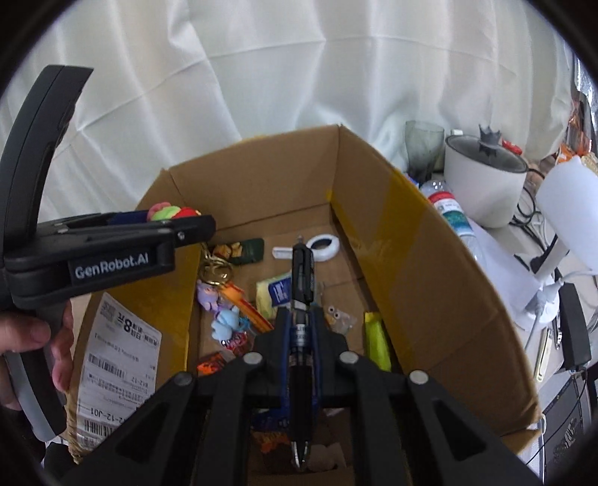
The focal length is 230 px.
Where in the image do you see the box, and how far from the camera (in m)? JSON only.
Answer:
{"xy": [430, 262], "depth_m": 0.131}

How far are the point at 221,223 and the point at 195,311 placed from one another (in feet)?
0.465

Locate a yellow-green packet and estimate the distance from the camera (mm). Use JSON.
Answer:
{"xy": [376, 339], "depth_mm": 204}

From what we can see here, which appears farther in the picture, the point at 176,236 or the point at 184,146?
the point at 184,146

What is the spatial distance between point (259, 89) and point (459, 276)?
13.94 inches

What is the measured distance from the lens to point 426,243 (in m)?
0.134

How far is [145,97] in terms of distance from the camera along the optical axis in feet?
0.802

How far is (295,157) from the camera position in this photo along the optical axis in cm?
29.0

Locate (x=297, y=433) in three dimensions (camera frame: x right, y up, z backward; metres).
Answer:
(-0.001, -0.086, -0.077)

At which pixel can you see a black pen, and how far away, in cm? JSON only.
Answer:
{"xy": [301, 284], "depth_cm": 13.6}

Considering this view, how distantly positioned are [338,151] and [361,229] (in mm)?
118

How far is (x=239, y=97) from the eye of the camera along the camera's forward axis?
28.6cm

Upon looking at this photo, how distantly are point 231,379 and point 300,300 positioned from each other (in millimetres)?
70

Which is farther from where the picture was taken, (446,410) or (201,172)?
(201,172)

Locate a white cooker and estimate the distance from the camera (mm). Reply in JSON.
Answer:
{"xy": [486, 180], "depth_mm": 260}

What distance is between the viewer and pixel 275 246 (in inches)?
13.98

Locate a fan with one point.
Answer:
(569,195)

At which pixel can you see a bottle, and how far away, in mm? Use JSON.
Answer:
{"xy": [453, 215], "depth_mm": 267}

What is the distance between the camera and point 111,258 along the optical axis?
2.70 inches

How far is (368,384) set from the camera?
6.1cm

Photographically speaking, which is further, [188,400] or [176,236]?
[176,236]

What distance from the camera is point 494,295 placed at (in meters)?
0.077

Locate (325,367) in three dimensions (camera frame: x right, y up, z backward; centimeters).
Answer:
(1.0, -4.5, -7.4)
